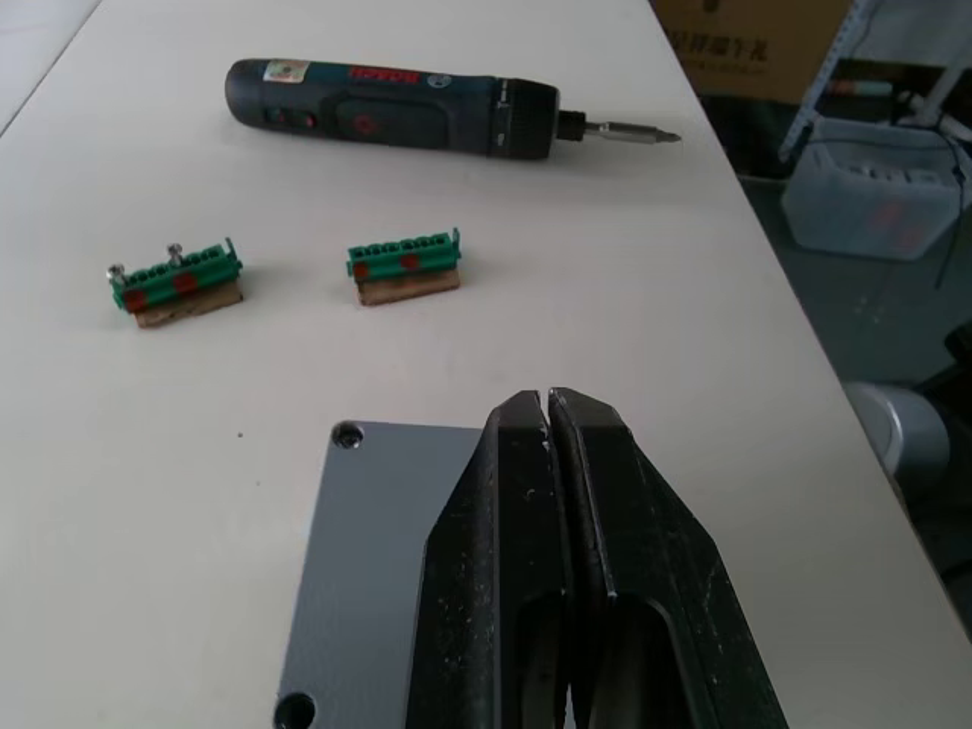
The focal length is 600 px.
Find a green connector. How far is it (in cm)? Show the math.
Location: (380, 261)
Edge pixels: (346, 268), (457, 247)
Size in the image = √((457 - 346)² + (268 - 247)²) = 113 px
Real size ≈ 4.8 cm
Distance from the camera = focal length · real size / size in the image = 600 · 4.8 / 113 = 25.5 cm
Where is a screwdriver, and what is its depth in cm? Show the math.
Location: (480, 114)
Edge pixels: (448, 147), (456, 76)
Size in the image = √((456 - 448)² + (147 - 76)²) = 71 px
Real size ≈ 3.5 cm
Distance from the camera = focal length · real size / size in the image = 600 · 3.5 / 71 = 29.6 cm
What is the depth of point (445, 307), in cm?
26.4
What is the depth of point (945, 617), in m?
0.196
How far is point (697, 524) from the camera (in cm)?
6.7
